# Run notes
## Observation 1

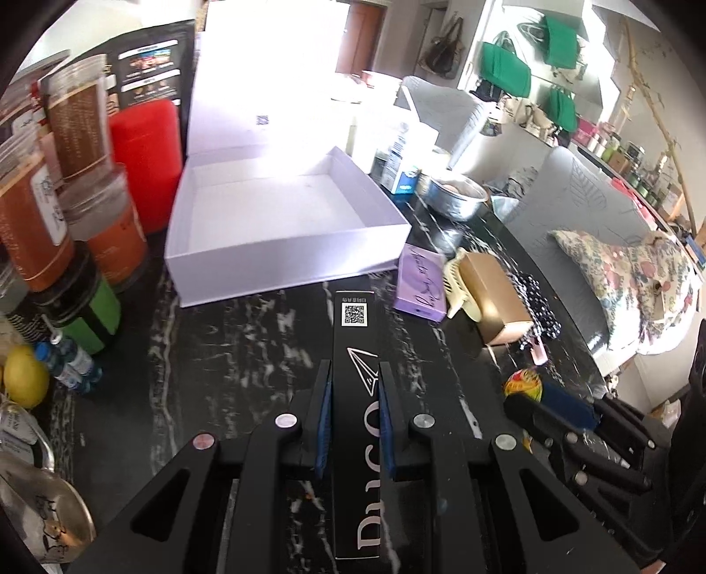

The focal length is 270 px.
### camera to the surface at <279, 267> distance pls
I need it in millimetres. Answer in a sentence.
Its depth is about 228 mm.

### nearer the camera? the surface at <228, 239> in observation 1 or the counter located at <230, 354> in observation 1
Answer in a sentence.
The counter located at <230, 354> in observation 1 is nearer the lens.

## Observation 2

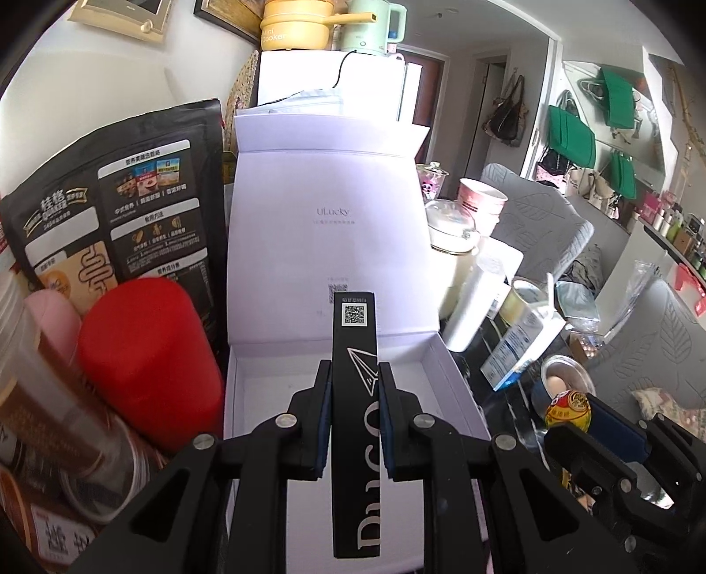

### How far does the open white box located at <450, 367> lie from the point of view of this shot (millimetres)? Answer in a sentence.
I'd say 266 mm.

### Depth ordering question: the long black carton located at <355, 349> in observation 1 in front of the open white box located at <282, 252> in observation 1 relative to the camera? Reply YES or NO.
YES

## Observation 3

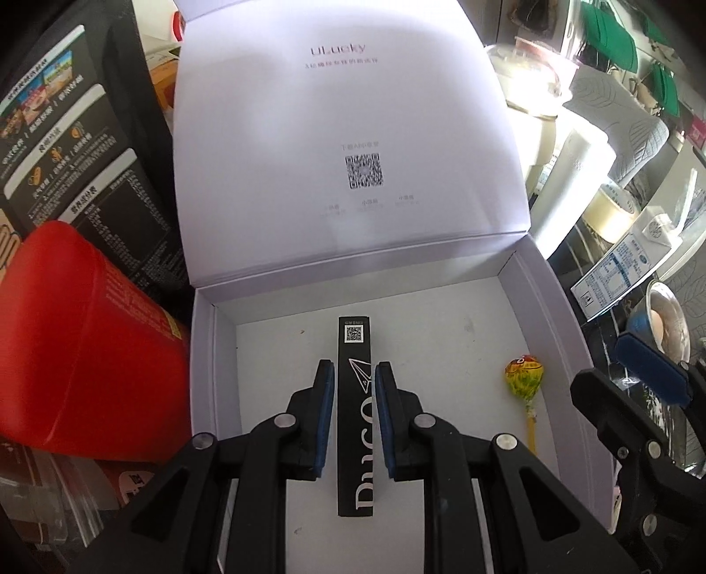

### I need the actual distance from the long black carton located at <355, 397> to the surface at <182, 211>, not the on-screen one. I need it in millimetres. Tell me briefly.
Straight line: 146 mm.

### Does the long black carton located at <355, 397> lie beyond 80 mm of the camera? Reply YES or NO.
YES

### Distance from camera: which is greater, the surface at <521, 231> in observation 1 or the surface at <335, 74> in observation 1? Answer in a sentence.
The surface at <521, 231> in observation 1, it's more distant.

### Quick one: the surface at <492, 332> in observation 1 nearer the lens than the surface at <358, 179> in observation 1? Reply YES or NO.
YES

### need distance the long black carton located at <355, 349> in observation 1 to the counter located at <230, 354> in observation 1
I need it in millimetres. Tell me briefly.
Approximately 133 mm.

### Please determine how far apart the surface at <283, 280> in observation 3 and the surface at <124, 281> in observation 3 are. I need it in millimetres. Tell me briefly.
roughly 90 mm

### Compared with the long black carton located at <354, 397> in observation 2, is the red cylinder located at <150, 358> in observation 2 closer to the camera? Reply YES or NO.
NO

